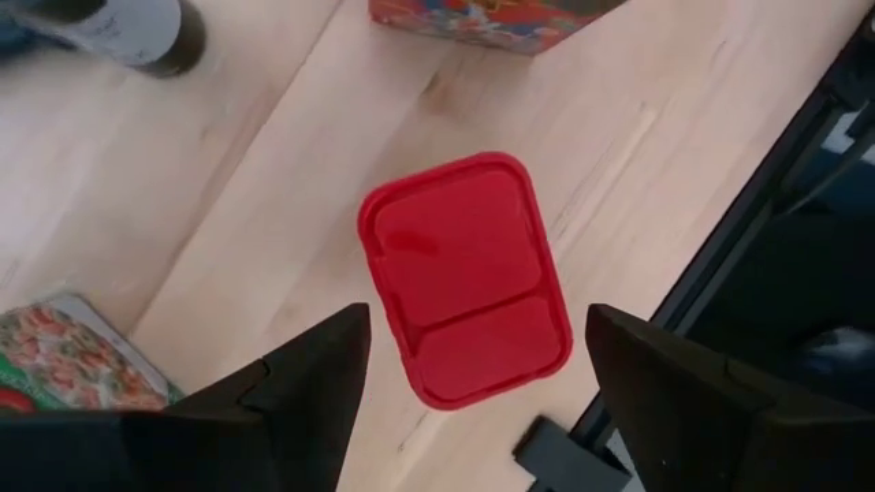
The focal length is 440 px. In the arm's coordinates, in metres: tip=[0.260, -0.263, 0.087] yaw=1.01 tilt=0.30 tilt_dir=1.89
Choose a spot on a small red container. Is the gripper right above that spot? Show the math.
Small red container: pixel (465, 279)
Spot straight below the gripper: (470, 314)
Gap right in the picture ≈ -0.001 m
Gap up in the picture ≈ 0.010 m
Picture right, in the arm's axes = (cos(yaw), sin(yaw)) = (cos(1.01), sin(1.01)) = (0.532, 0.847)
Picture up, in the arm's axes = (-sin(yaw), cos(yaw)) = (-0.847, 0.532)
Move = gap right × picture right + gap up × picture up = -0.001 × (0.532, 0.847) + 0.010 × (-0.847, 0.532) = (-0.009, 0.004) m
Target = tip + move = (0.260, -0.263) + (-0.009, 0.004) = (0.251, -0.259) m
Length of the move = √((-0.009)² + 0.004²) = 0.010 m
Lined up (within 0.02 m)? 0.010 < 0.02, so yes
